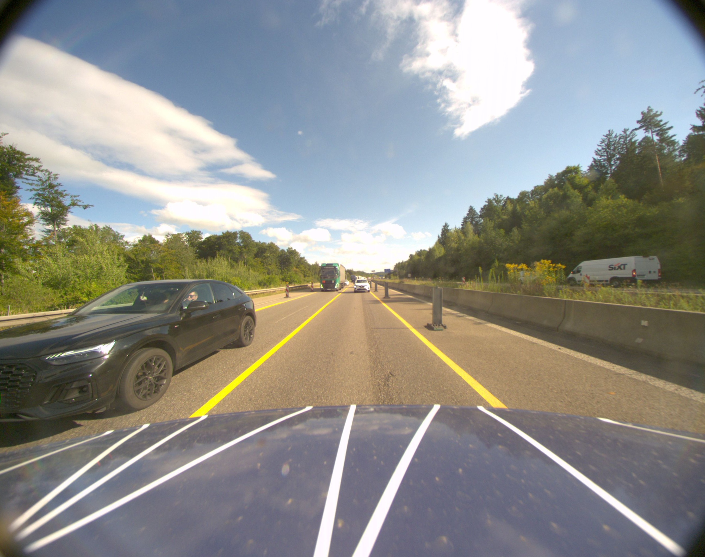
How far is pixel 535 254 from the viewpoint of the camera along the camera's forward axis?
3913cm

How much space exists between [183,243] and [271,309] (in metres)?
68.2

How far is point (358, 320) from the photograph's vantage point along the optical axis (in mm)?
9871

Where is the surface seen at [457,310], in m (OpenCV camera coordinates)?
(4.98, 1.40, 11.97)

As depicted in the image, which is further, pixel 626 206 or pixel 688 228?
pixel 626 206

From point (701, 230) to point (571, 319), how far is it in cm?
2699

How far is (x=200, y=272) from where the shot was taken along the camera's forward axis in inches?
1731

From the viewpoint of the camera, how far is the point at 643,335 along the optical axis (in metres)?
4.65

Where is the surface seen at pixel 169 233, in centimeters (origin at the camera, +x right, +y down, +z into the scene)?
(-4854, -1263, 6511)

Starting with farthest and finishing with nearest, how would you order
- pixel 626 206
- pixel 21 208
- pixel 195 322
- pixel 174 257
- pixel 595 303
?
1. pixel 174 257
2. pixel 21 208
3. pixel 626 206
4. pixel 595 303
5. pixel 195 322

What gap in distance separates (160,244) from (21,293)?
181ft

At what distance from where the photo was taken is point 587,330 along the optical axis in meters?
5.71

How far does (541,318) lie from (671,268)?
84.7 feet

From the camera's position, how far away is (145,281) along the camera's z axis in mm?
55553

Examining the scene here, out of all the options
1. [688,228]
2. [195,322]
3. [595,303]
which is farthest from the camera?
[688,228]

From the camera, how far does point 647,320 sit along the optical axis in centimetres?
461

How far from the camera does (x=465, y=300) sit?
12479 millimetres

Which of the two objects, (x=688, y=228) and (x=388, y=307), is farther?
(x=688, y=228)

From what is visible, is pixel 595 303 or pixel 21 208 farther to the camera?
pixel 21 208

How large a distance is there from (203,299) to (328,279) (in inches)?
1093

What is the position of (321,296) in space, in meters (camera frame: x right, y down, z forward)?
(-3.12, 1.49, 24.14)

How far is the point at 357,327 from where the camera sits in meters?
8.52

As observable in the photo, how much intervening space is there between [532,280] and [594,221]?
2751cm
